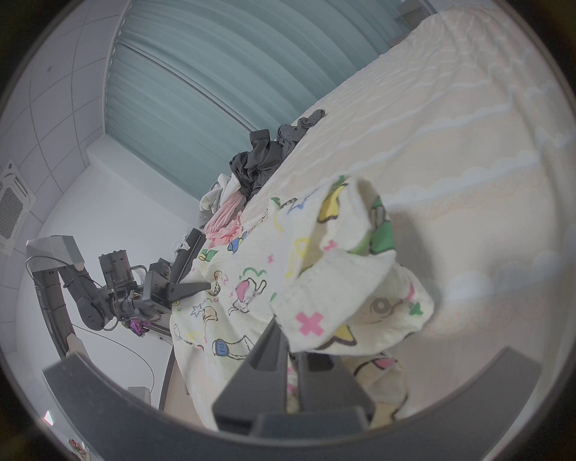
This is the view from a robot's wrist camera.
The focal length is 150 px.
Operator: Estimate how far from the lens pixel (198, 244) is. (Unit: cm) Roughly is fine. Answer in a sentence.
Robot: The depth of pixel (198, 244) is 222 cm.
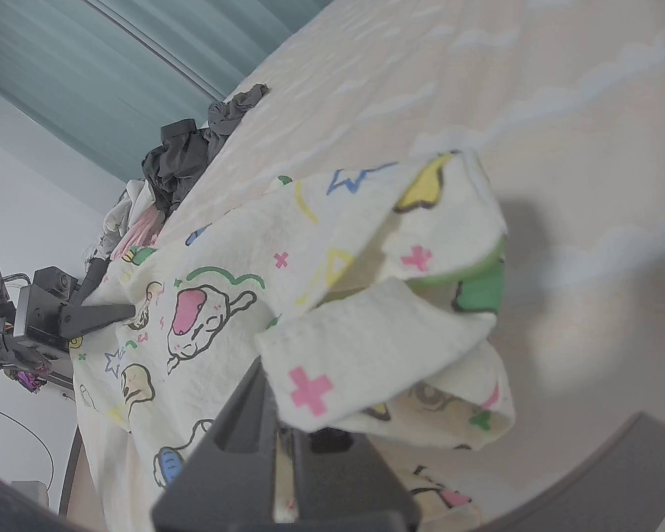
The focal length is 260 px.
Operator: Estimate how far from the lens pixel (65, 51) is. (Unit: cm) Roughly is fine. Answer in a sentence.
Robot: The depth of pixel (65, 51) is 72 cm.
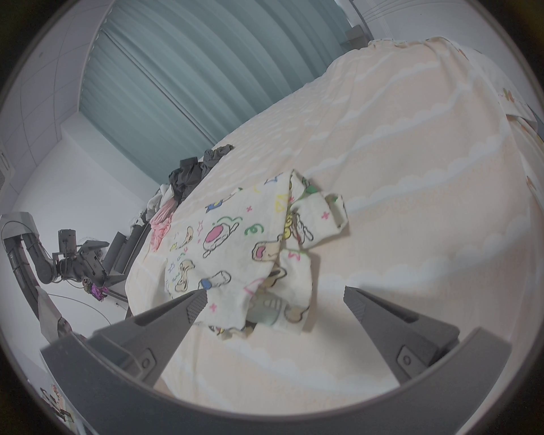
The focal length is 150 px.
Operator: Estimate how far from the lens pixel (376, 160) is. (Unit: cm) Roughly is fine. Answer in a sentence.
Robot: The depth of pixel (376, 160) is 13 cm.
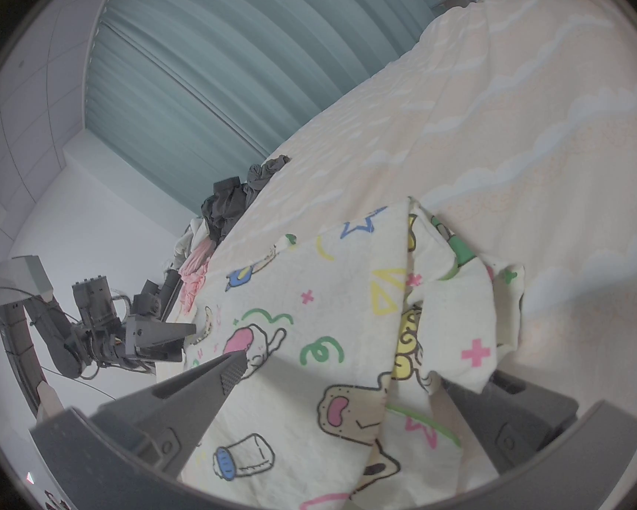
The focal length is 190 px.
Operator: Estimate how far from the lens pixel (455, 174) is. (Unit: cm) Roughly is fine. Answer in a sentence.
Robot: The depth of pixel (455, 174) is 10 cm.
